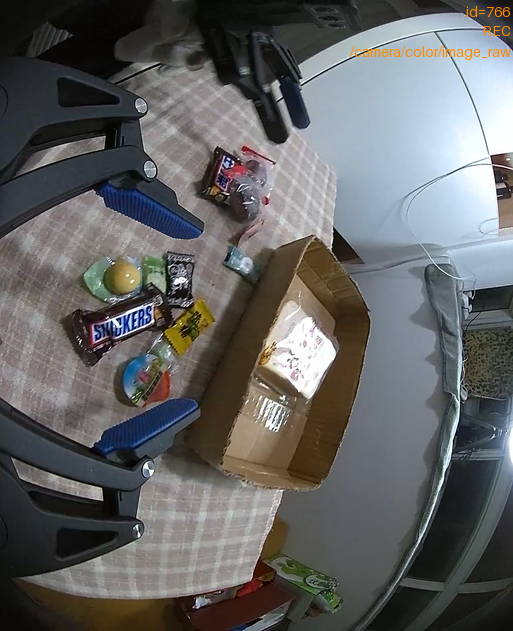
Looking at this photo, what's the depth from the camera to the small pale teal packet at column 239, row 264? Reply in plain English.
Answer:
25.9 cm from the camera.
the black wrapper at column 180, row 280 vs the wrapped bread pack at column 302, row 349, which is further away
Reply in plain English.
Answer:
It would be the wrapped bread pack.
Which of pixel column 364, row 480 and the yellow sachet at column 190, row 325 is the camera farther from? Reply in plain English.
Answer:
Pixel column 364, row 480.
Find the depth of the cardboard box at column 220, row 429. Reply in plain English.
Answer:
Looks like 16.9 cm.
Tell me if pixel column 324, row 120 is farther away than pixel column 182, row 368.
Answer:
yes
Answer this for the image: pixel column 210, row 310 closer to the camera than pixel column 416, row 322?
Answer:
yes
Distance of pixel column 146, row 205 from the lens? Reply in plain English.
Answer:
It's about 7.3 cm away.
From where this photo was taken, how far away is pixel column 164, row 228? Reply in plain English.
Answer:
About 9.4 cm.
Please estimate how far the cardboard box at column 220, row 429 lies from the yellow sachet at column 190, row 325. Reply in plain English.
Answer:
About 9.4 cm, straight-line.
